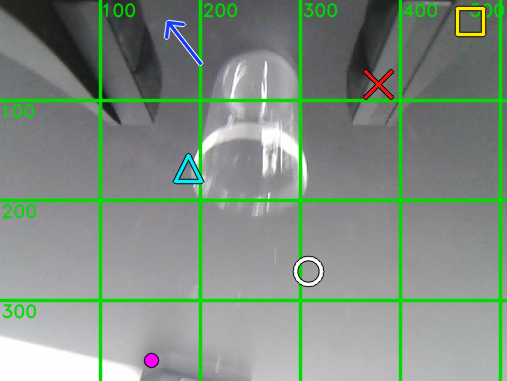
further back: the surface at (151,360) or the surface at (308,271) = The surface at (151,360).
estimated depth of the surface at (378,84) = 93 millimeters.
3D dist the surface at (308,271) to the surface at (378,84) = 345 millimeters.
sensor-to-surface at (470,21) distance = 72 millimeters.
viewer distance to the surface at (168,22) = 215 millimeters.
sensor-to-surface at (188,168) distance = 303 millimeters.
